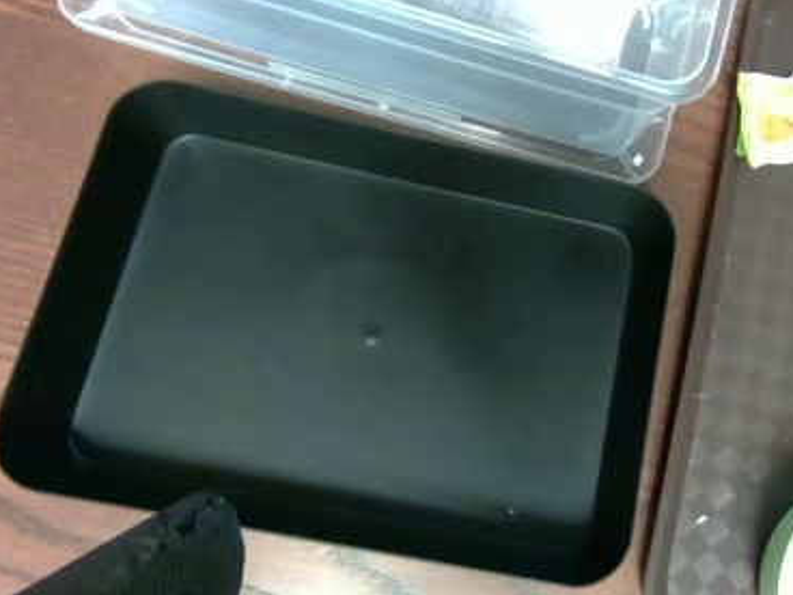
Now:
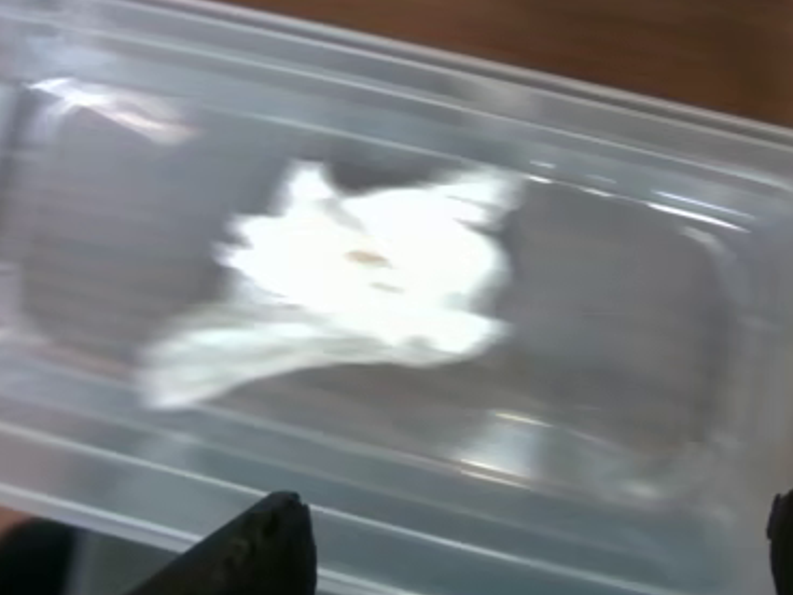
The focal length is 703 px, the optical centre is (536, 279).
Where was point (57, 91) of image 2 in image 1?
out of view
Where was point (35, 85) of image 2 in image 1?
out of view
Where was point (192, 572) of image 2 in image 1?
on the gripper
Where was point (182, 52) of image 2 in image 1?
out of view
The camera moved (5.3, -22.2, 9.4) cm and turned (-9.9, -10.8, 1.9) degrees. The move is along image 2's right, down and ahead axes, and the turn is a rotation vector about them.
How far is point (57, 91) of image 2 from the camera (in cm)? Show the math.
Match in image 1: out of view, so can't triangulate
Depth: about 27.4 cm
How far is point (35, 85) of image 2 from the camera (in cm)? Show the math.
Match in image 1: out of view, so can't triangulate
Depth: about 26.8 cm
